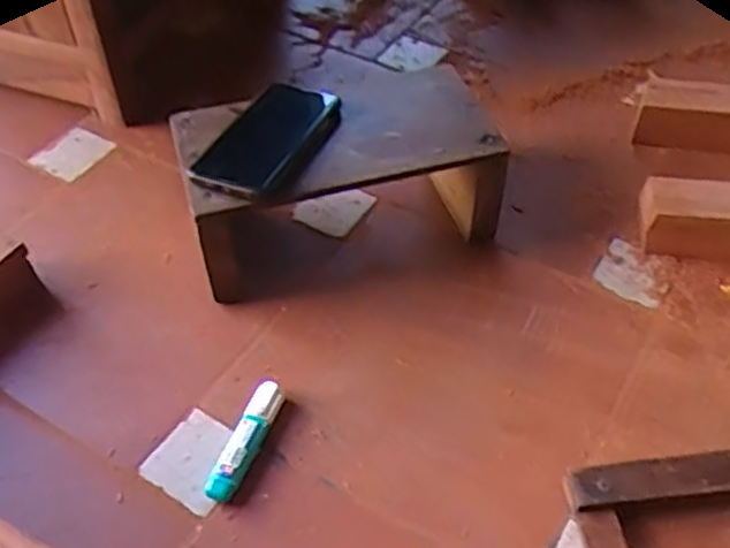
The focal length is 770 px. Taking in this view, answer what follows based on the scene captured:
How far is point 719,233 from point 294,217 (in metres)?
0.417

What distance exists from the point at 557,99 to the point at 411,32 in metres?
0.250

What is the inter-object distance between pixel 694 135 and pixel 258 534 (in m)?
0.634

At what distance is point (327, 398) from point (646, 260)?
1.146 feet

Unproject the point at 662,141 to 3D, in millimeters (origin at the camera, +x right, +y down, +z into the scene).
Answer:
(333, -149, 863)

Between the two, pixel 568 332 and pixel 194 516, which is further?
pixel 568 332

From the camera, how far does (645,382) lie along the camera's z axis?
2.168ft

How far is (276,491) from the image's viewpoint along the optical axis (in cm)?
59.3

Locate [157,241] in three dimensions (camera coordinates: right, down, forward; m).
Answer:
(-0.205, -0.032, 0.761)

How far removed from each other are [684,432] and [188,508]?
1.308ft

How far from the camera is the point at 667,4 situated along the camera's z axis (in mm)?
1073

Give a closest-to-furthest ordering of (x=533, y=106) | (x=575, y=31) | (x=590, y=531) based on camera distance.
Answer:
(x=590, y=531) → (x=533, y=106) → (x=575, y=31)

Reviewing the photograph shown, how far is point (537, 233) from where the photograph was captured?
78.2 cm

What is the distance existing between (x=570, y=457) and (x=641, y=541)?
82 mm

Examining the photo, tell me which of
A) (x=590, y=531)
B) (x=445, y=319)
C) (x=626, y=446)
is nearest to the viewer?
(x=590, y=531)

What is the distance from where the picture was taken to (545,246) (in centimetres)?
77.2

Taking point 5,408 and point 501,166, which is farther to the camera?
point 501,166

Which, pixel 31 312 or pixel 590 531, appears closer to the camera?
pixel 590 531

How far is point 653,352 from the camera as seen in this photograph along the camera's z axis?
68.2 centimetres

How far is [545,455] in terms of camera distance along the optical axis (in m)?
0.613

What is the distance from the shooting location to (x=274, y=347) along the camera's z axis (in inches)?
27.07

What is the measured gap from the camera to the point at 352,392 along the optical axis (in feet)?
2.124

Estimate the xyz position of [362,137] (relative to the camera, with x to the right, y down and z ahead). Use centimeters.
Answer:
(-0.3, -12.8, 72.5)
